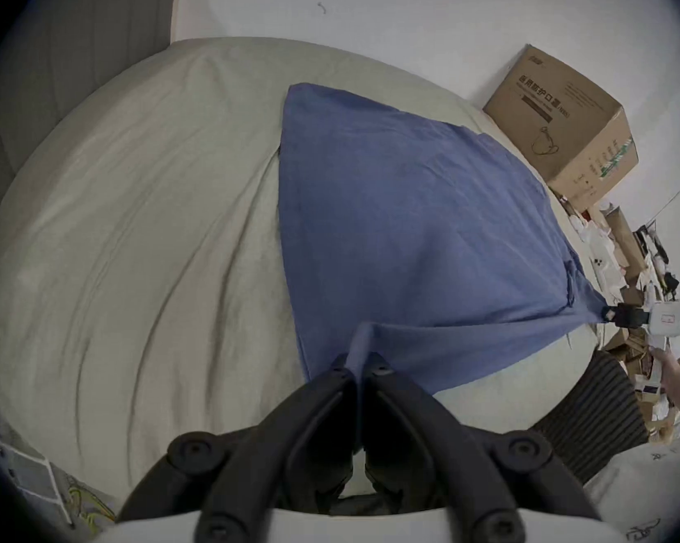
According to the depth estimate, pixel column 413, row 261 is 0.211 m from the camera.
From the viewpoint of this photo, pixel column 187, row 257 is 0.156 m away.
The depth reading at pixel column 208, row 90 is 0.267 m.
